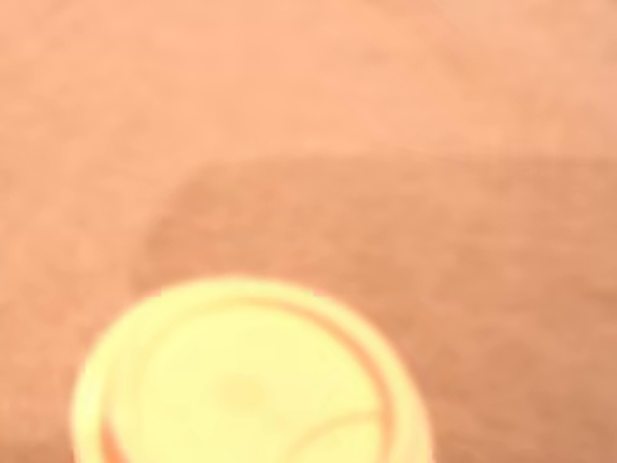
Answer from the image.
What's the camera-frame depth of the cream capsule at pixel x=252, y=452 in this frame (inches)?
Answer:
3.9
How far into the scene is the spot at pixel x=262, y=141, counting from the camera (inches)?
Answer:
7.1
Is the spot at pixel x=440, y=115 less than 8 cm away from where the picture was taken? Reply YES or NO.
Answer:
NO
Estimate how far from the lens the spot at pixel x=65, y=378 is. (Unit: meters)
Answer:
0.145
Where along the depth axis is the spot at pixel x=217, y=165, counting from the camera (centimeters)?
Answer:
17.5
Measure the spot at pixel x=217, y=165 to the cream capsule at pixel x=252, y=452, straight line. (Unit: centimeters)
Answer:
8.3
